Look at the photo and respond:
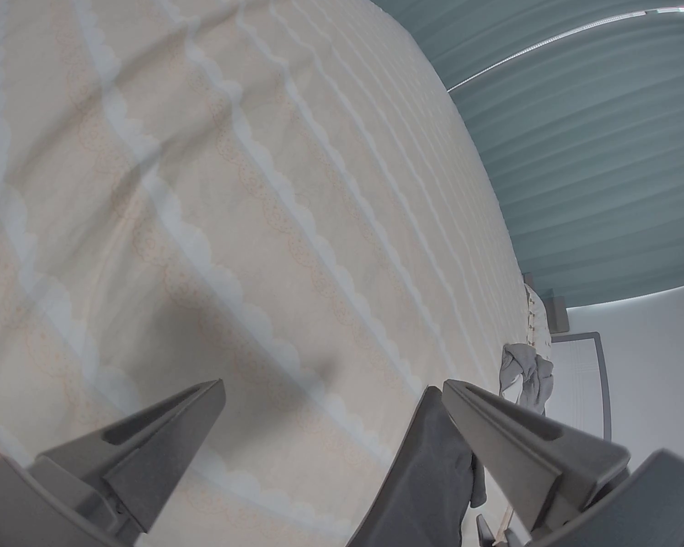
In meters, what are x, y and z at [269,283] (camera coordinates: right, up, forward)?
(-0.045, -0.006, 0.145)

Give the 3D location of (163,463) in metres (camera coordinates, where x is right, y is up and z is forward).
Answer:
(-0.052, -0.057, 0.048)

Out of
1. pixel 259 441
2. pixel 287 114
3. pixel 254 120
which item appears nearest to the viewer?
pixel 259 441

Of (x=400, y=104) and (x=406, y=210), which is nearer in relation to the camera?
(x=406, y=210)

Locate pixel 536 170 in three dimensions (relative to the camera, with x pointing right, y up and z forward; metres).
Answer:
(1.146, 0.596, 1.094)

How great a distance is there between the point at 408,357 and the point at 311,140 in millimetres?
228

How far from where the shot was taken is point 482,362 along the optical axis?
1.362 feet

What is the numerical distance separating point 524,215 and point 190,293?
5.736 feet

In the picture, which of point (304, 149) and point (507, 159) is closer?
point (304, 149)

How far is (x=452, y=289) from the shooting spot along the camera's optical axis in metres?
0.344

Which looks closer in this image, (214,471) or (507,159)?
(214,471)

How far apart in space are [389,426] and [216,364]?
0.168m

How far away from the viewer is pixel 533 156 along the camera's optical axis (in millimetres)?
1063

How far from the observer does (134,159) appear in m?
0.093

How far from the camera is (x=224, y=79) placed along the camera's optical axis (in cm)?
13.5

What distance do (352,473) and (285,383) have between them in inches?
4.13

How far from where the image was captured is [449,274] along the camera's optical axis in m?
0.344

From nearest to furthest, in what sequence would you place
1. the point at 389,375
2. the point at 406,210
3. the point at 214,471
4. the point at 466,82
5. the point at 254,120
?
the point at 214,471 → the point at 254,120 → the point at 389,375 → the point at 406,210 → the point at 466,82

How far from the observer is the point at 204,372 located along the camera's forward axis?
10.7 cm

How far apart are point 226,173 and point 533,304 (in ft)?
5.083

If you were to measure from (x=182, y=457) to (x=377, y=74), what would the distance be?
50.4cm

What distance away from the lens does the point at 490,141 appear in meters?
1.155

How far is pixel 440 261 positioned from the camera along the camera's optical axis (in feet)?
1.081
